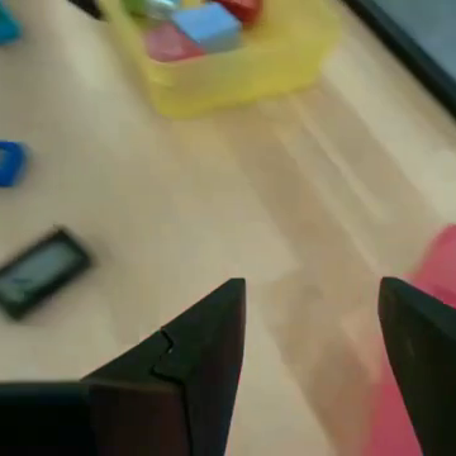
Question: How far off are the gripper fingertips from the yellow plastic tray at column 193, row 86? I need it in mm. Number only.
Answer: 285

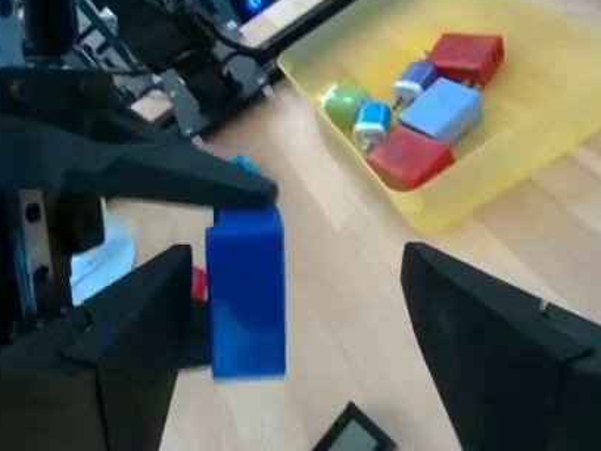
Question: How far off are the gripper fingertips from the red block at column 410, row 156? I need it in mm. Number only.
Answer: 305

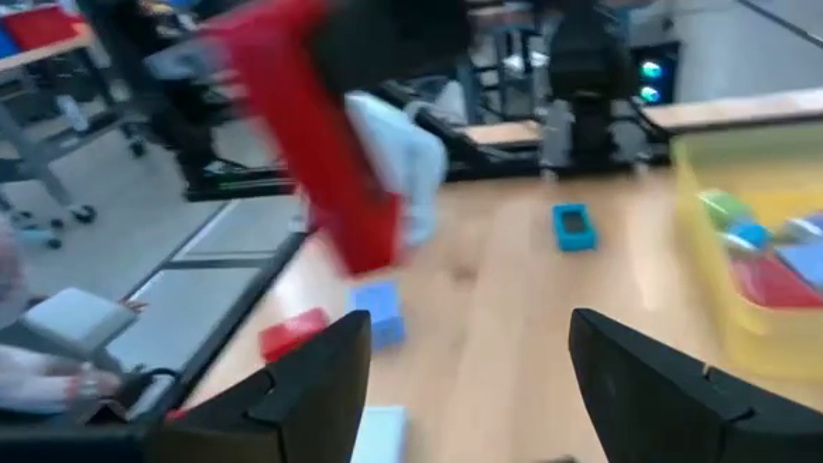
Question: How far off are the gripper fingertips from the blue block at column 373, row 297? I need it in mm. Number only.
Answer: 322

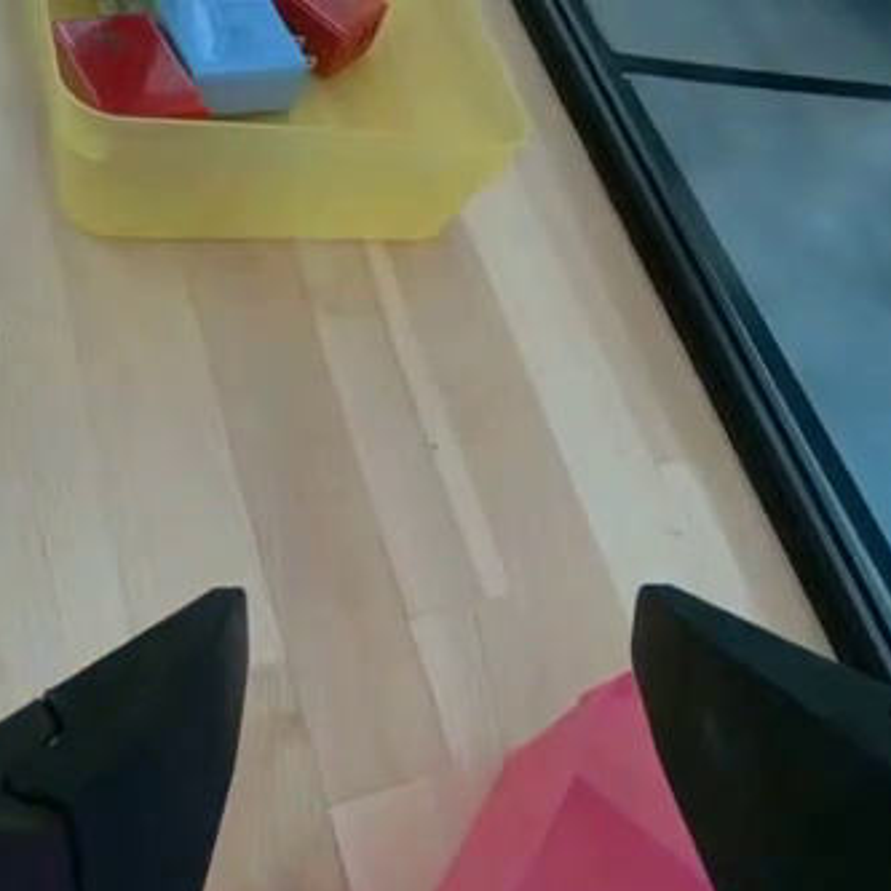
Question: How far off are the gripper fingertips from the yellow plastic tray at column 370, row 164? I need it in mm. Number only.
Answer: 265

